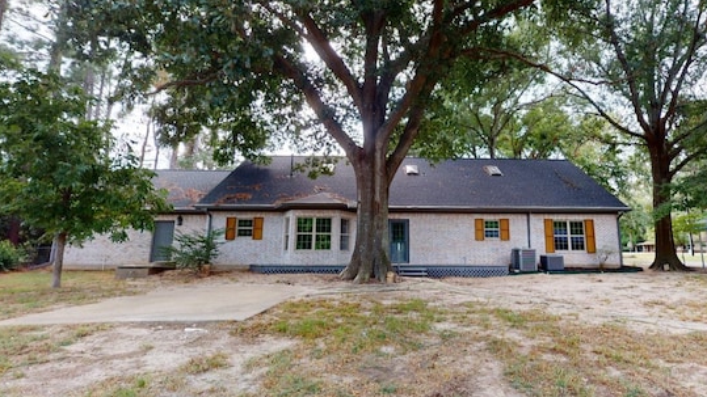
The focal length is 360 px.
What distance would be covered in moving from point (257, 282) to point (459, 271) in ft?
24.1

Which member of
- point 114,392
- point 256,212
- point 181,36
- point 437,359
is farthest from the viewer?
point 256,212

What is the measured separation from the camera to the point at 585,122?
19025mm

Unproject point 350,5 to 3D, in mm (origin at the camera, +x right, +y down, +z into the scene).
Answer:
(-46, -4702, 8830)

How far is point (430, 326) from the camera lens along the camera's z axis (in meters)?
4.92

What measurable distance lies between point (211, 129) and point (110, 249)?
25.4ft

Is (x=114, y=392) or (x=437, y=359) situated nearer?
(x=114, y=392)

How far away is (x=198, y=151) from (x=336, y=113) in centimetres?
2094

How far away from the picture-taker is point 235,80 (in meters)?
6.86

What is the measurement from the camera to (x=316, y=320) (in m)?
5.32

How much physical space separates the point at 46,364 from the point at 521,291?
8672 millimetres

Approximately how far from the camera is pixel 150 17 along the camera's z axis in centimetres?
804

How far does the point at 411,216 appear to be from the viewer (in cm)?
1477

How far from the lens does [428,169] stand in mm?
17185

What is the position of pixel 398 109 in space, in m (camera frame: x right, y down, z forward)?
(1.29, -2.54, 10.31)

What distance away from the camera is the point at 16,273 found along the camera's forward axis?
14.4 meters

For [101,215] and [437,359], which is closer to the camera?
[437,359]

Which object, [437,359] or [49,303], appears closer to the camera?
[437,359]

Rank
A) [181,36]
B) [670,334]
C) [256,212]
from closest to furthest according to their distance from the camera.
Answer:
[670,334] → [181,36] → [256,212]

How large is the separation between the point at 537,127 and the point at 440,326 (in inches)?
851

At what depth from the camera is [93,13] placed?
23.9 ft

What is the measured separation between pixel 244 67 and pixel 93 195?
4994 mm

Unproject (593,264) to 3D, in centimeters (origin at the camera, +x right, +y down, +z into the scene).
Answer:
(958, 261, 1427)
